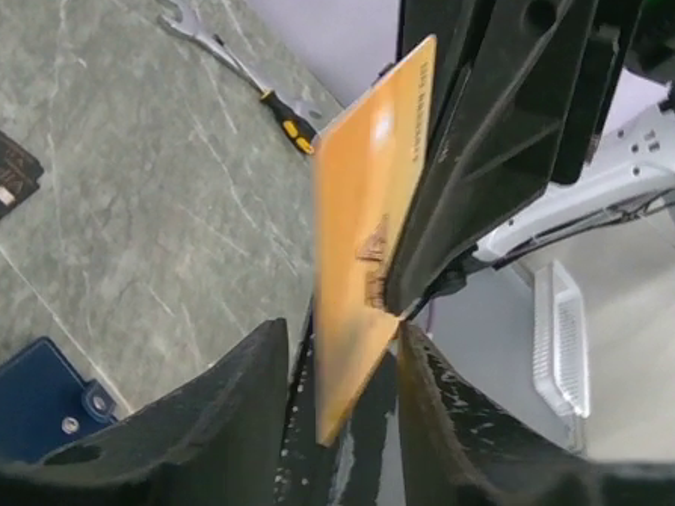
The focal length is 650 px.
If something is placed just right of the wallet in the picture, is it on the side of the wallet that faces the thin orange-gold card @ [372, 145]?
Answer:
yes
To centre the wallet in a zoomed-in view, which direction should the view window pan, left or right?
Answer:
left
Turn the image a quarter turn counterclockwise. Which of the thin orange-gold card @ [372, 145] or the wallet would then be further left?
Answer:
the thin orange-gold card
